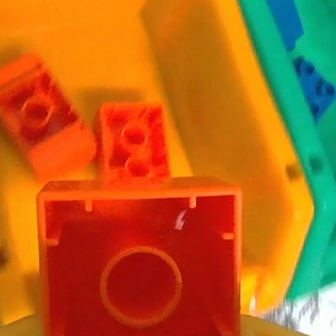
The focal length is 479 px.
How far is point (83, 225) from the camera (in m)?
0.072
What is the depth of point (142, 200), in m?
0.072
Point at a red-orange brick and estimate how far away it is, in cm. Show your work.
Location: (140, 324)
Opposite edges: (41, 319), (239, 317)
Size in the image = √((239 - 41)² + (319 - 317)²) = 198 px
Actual size ≈ 3.0 cm
Depth = focal length × actual size / size in the image = 479 × 3.0 / 198 = 7.3 cm
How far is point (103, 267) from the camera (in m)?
0.072
